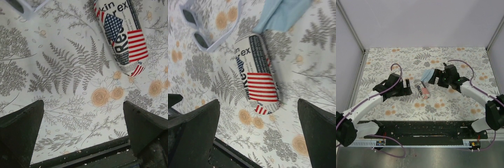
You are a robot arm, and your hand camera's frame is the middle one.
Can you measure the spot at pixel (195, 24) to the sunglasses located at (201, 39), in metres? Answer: 0.050
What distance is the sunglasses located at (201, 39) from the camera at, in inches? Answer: 14.0
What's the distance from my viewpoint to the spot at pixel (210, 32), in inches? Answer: 14.3
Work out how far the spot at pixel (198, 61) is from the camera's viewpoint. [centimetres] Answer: 42.1
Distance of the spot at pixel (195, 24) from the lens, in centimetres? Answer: 36.8
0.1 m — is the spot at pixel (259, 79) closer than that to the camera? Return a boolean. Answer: false
